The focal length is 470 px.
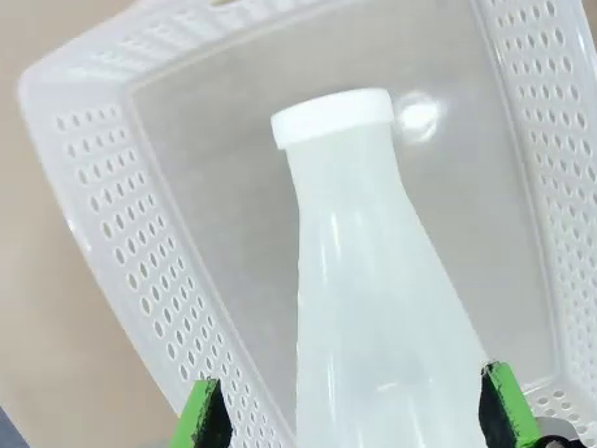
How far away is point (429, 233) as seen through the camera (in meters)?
0.24

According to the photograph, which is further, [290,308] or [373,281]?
[290,308]

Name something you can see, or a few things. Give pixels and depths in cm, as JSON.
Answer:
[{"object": "white perforated plastic basket", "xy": [113, 193], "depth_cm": 19.9}]

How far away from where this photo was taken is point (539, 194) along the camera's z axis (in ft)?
0.76

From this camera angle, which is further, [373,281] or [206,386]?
[373,281]

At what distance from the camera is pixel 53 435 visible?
0.30m

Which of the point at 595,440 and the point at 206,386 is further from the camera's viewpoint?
the point at 595,440

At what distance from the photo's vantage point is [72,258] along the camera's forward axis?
0.839 feet

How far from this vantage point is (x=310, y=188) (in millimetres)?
183

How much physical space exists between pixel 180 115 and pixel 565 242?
0.21 m

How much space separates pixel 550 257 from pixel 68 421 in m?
0.34

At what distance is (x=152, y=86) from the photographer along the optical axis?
0.736 ft

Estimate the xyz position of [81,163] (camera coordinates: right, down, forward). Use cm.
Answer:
(-9.0, -2.6, 18.1)

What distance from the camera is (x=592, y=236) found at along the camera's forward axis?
0.19 m

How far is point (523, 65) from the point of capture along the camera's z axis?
19.7 centimetres

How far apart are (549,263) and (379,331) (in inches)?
5.27

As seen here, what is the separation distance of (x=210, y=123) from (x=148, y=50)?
56 mm

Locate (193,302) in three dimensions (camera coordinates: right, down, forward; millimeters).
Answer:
(-55, 40, 238)
